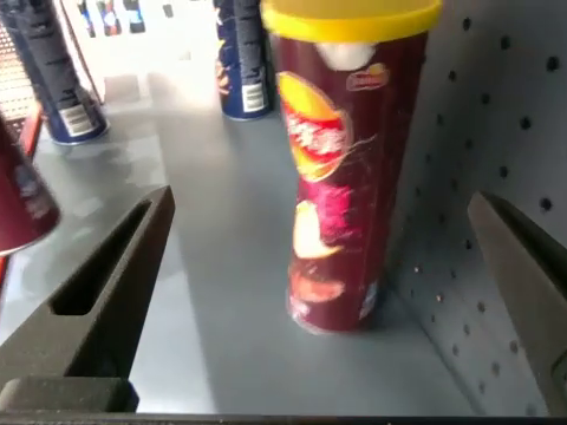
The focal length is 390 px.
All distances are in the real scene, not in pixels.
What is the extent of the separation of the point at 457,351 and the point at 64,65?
1.436 feet

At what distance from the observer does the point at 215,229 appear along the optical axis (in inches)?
14.15

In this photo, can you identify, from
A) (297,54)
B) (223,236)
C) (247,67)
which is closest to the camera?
(297,54)

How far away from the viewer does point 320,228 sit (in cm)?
21.2

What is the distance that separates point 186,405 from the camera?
25.1 centimetres

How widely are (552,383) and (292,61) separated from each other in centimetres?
13.3

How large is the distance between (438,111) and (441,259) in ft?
0.30

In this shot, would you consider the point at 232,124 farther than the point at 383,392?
Yes

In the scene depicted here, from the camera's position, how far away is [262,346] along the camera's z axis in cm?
28.0

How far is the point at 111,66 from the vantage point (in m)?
0.62

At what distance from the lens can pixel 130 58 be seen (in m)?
0.64

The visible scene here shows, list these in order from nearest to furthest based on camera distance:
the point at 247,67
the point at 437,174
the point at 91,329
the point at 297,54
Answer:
the point at 91,329, the point at 297,54, the point at 437,174, the point at 247,67

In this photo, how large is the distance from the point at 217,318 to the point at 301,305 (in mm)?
72

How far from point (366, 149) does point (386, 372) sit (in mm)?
167

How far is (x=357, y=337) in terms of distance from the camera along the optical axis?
0.28 metres

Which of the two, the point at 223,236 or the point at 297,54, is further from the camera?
the point at 223,236

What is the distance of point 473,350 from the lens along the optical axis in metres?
0.23

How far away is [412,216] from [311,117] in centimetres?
12.4

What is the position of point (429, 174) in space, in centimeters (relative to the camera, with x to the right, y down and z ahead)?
(8.7, -2.3, 22.7)

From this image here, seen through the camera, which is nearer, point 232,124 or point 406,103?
point 406,103

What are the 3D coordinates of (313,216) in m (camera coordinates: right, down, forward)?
(0.016, 0.002, 0.209)

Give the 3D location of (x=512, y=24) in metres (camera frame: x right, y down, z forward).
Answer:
(0.092, -0.076, 0.151)

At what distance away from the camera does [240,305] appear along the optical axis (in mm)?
305
